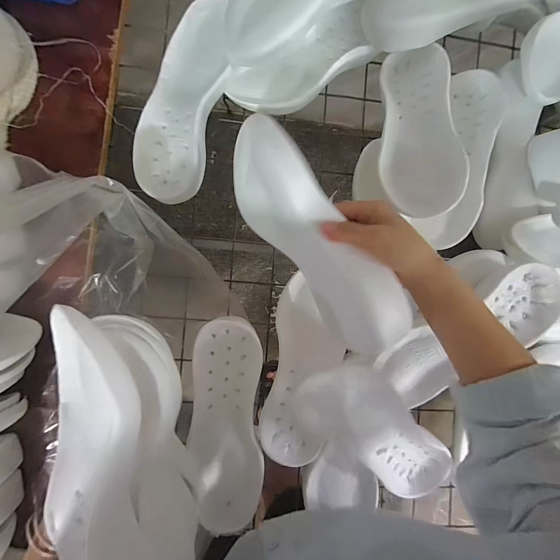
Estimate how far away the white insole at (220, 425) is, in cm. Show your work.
Edge pixels: (222, 316), (225, 534)
Actual size ≈ 32.6 cm
Size in the image = √((225 − 222)² + (534 − 316)²) = 218 px
Focal length ≈ 290 px
Distance from the camera = focal length × actual size / size in the image = 290 × 32.6 / 218 = 43.4 cm
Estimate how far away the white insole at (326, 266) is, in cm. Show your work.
Edge pixels: (237, 136), (393, 345)
Actual size ≈ 29.0 cm
Size in the image = √((393 − 237)² + (345 − 136)²) = 261 px
Distance from the camera = focal length × actual size / size in the image = 290 × 29.0 / 261 = 32.2 cm
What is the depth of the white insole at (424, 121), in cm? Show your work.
Edge pixels: (401, 52), (432, 217)
Actual size ≈ 24.6 cm
Size in the image = √((432 − 401)² + (217 − 52)²) = 168 px
Distance from the camera = focal length × actual size / size in the image = 290 × 24.6 / 168 = 42.5 cm
